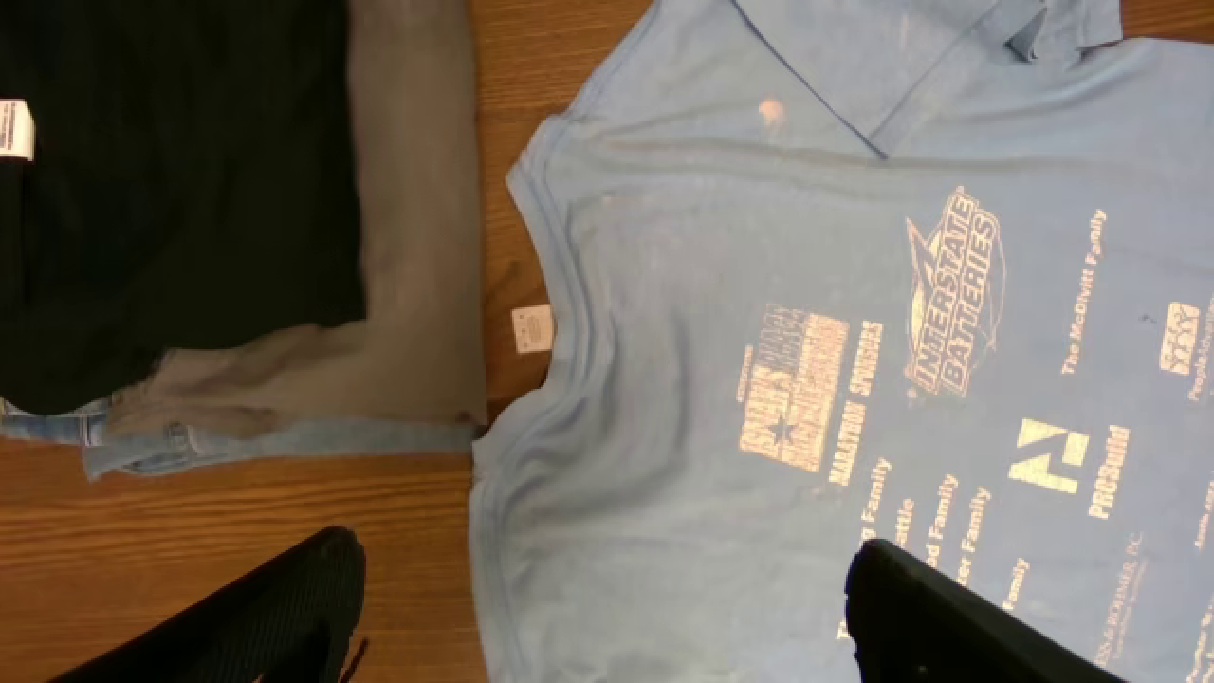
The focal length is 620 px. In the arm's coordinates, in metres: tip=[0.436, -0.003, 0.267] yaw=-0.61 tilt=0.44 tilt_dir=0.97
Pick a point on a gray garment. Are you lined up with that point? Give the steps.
Gray garment: at (869, 215)
Going straight down, the gripper lands at: (609, 394)
Gap right in the picture ≈ 0.154 m
Gap up in the picture ≈ 0.109 m
Picture right, in the arm's axes = (cos(yaw), sin(yaw)) = (cos(-0.61), sin(-0.61)) = (0.820, -0.573)
Picture up, in the arm's axes = (-sin(yaw), cos(yaw)) = (0.573, 0.820)
Move = gap right * picture right + gap up * picture up = 0.154 * (0.820, -0.573) + 0.109 * (0.573, 0.820) = (0.189, 0.001) m
Goal = tip + move = (0.436, -0.003) + (0.189, 0.001) = (0.625, -0.002) m
Distance to move = sqrt(0.189^2 + 0.001^2) = 0.189 m
Lined up (within 0.02 m)? 0.189 >= 0.02, so no
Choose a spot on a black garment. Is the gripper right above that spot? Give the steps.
Black garment: at (179, 207)
Going straight down, the gripper lands at: (609, 394)
Gap right in the picture ≈ -0.188 m
Gap up in the picture ≈ 0.088 m
Picture right, in the arm's axes = (cos(yaw), sin(yaw)) = (cos(-0.61), sin(-0.61)) = (0.820, -0.573)
Picture up, in the arm's axes = (-sin(yaw), cos(yaw)) = (0.573, 0.820)
Move = gap right * picture right + gap up * picture up = -0.188 * (0.820, -0.573) + 0.088 * (0.573, 0.820) = (-0.104, 0.180) m
Goal = tip + move = (0.436, -0.003) + (-0.104, 0.180) = (0.332, 0.177) m
Distance to move = sqrt((-0.104)^2 + 0.180^2) = 0.208 m
Lined up (within 0.02 m)? 0.208 >= 0.02, so no
